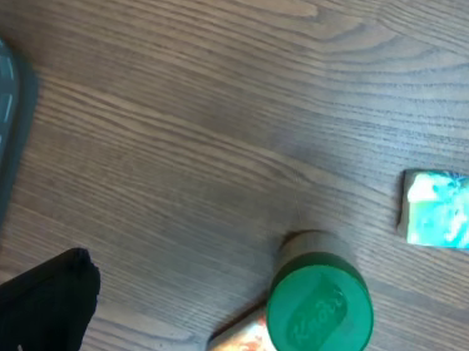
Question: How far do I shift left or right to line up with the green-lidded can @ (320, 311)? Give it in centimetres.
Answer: Right: 1.6cm

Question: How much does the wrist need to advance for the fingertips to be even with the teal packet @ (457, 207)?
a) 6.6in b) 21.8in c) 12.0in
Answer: a

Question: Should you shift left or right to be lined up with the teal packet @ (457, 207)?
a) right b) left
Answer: a

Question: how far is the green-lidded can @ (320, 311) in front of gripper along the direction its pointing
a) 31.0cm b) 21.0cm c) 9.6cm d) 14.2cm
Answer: c

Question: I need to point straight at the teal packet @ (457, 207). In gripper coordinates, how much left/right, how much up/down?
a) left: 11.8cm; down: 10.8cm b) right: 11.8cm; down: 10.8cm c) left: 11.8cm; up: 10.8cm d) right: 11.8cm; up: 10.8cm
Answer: b

